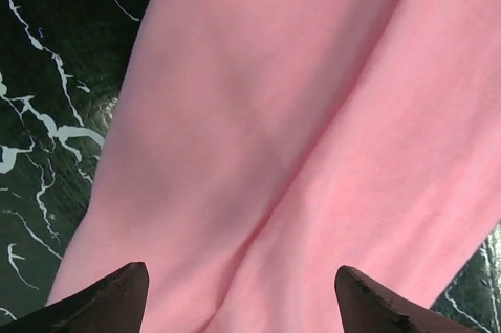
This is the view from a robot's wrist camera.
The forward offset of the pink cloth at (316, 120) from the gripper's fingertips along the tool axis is 69 millimeters.
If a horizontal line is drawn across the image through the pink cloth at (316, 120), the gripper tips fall below it.
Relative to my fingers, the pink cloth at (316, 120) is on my right.
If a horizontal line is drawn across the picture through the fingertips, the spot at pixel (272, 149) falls above it.
